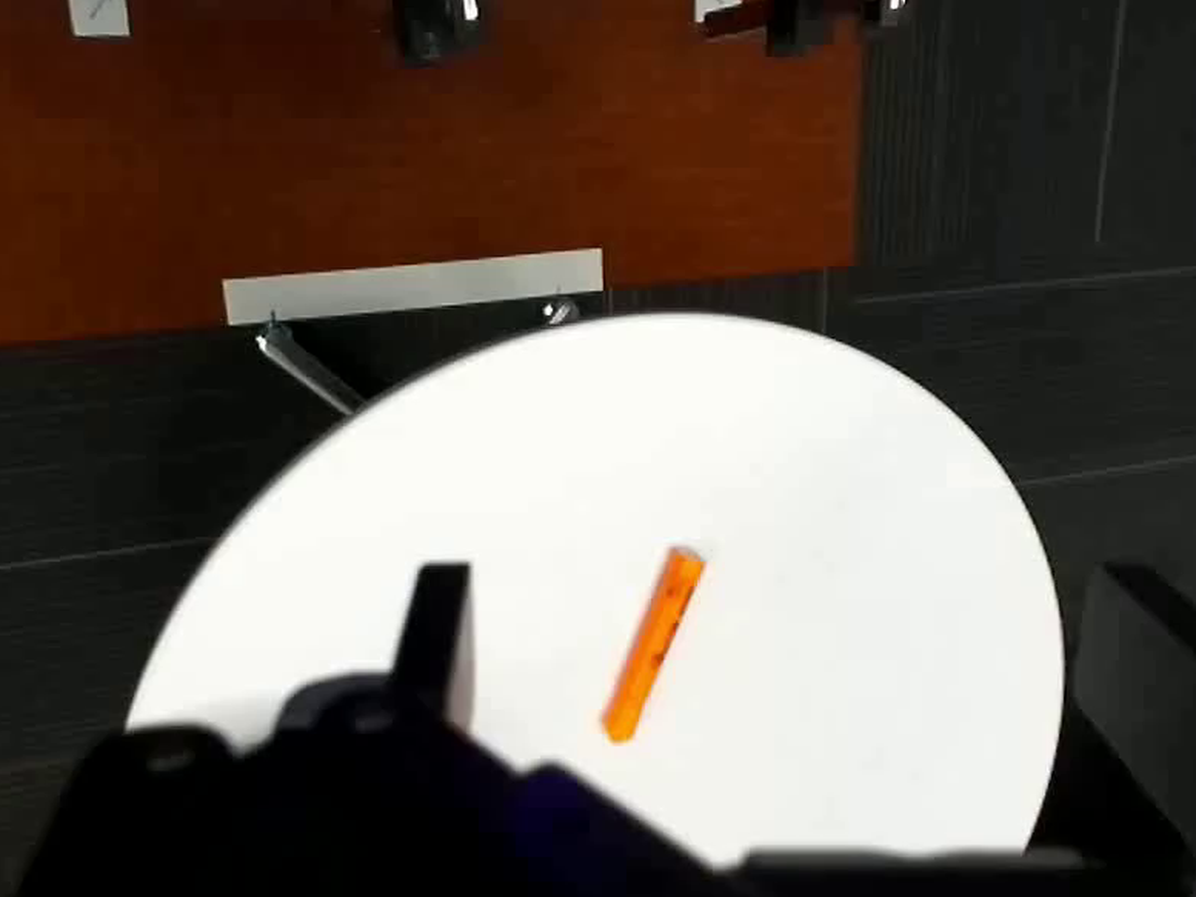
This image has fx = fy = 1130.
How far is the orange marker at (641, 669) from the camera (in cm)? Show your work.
Real size ≈ 11.4 cm
Edge pixels: (613, 740), (690, 552)
Apparent size = √((690 - 613)² + (740 - 552)²) = 203 px
Depth = focal length · real size / apparent size = 1130 · 11.4 / 203 = 63.5 cm
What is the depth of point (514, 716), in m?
0.645
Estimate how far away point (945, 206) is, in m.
1.450
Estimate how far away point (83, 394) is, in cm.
122.2
